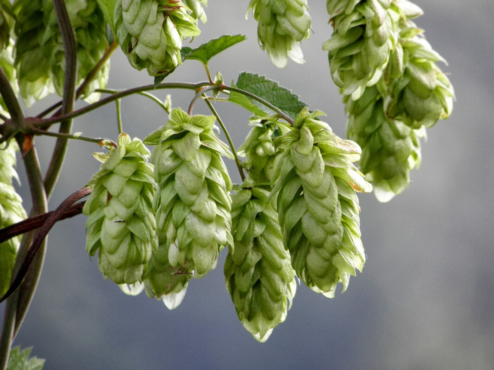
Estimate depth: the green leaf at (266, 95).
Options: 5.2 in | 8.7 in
8.7 in
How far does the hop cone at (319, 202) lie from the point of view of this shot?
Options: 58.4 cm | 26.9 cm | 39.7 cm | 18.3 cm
18.3 cm
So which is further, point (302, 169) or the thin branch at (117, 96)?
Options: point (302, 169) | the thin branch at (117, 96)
the thin branch at (117, 96)
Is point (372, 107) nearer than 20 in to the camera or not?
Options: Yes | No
Yes
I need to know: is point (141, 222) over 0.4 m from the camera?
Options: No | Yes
No
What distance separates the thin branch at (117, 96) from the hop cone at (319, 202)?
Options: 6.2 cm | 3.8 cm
6.2 cm
